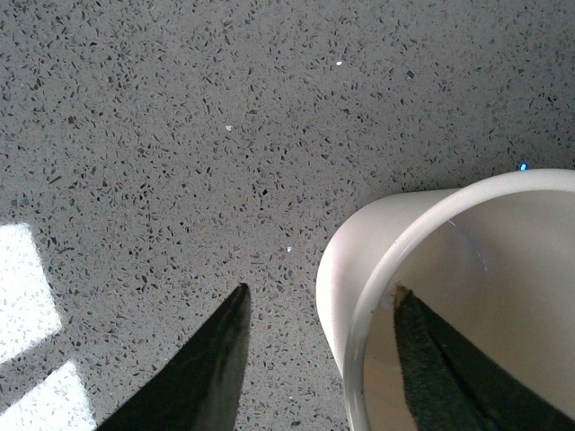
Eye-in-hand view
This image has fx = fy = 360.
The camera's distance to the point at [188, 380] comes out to 6 centimeters.
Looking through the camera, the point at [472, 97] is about 17 centimeters away.
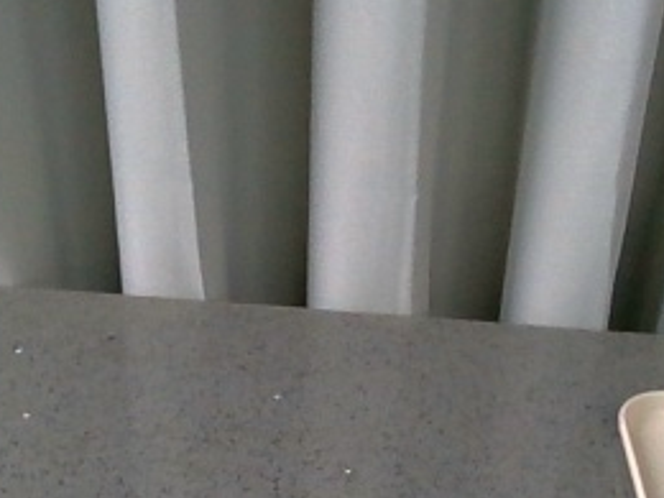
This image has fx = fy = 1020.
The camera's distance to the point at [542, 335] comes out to 67 centimeters.
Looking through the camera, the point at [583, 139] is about 62 centimeters away.
